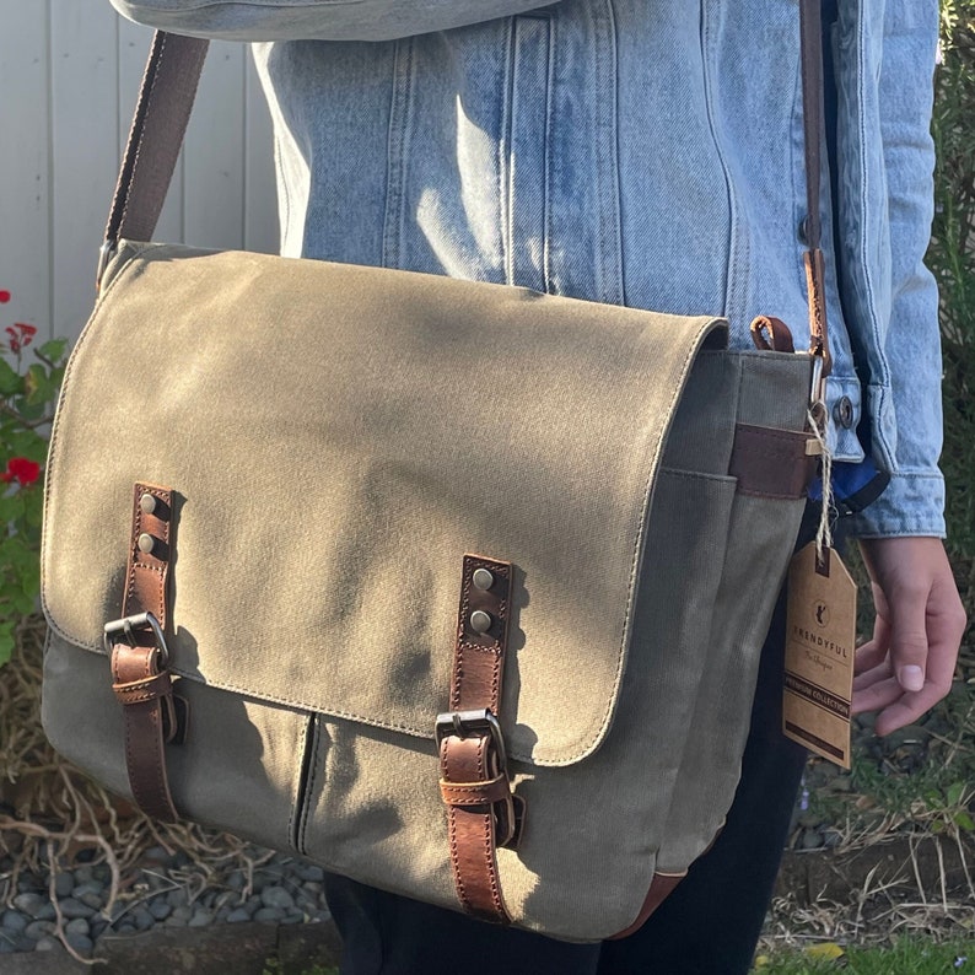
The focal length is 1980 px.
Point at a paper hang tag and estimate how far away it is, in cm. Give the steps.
Position in the image: (819, 656)
Edge pixels: (814, 543), (819, 754)
Size in the image = √((819 - 814)² + (754 - 543)²) = 211 px
True size ≈ 10.8 cm
Depth = focal length · true size / size in the image = 1980 · 10.8 / 211 = 101.3 cm
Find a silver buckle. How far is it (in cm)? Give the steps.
Position in the image: (473, 727)
Edge pixels: (437, 715), (504, 742)
Size in the image = √((504 - 437)² + (742 - 715)²) = 72 px
True size ≈ 3.5 cm
Depth = focal length · true size / size in the image = 1980 · 3.5 / 72 = 96.2 cm
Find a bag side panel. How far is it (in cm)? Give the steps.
Position in the image: (736, 619)
Edge pixels: (688, 866), (780, 365)
Size in the image = √((780 - 688)² + (866 - 365)²) = 509 px
True size ≈ 24.9 cm
Depth = focal length · true size / size in the image = 1980 · 24.9 / 509 = 96.9 cm
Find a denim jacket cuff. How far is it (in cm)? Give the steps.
Position in the image: (904, 508)
Edge pixels: (850, 531), (943, 493)
Size in the image = √((943 - 850)² + (531 - 493)²) = 100 px
True size ≈ 5.5 cm
Depth = focal length · true size / size in the image = 1980 · 5.5 / 100 = 108.9 cm
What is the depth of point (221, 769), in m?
1.049
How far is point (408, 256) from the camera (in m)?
1.037
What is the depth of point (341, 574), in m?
0.997
